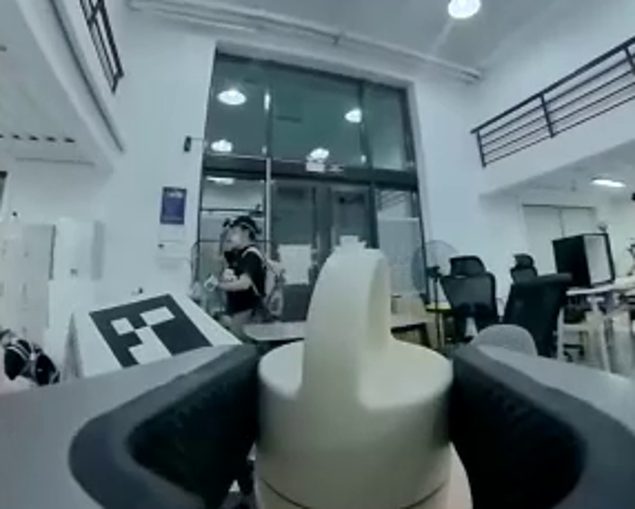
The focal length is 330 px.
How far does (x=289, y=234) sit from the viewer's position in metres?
4.906

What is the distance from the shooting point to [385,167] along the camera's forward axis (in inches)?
218.84

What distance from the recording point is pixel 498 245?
5.694m

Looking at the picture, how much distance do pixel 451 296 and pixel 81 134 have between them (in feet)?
12.369

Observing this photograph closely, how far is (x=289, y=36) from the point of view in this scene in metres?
4.765

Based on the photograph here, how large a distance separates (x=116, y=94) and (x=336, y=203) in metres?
3.556

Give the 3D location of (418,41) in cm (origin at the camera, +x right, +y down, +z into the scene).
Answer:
(184.1, -391.3, 519.3)

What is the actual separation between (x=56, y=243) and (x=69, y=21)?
98.31 inches

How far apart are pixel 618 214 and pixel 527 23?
4551mm

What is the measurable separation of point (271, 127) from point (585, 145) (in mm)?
4659

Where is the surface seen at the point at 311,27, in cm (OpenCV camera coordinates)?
(-16.2, -361.7, 462.2)

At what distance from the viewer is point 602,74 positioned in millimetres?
3150

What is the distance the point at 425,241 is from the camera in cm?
549.5

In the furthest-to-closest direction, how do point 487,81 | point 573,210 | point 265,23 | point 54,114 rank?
point 573,210 → point 487,81 → point 265,23 → point 54,114

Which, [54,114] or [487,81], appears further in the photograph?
[487,81]

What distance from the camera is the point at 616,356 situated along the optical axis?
8.877 ft

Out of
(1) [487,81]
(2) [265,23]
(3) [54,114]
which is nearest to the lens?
(3) [54,114]

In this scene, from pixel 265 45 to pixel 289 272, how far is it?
3548mm

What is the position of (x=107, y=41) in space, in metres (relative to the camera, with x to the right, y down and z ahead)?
(-2.614, -2.407, 3.206)

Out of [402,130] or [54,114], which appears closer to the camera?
[54,114]

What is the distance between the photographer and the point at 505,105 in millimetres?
5007

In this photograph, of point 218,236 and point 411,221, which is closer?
point 218,236

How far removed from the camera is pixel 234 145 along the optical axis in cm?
470.2
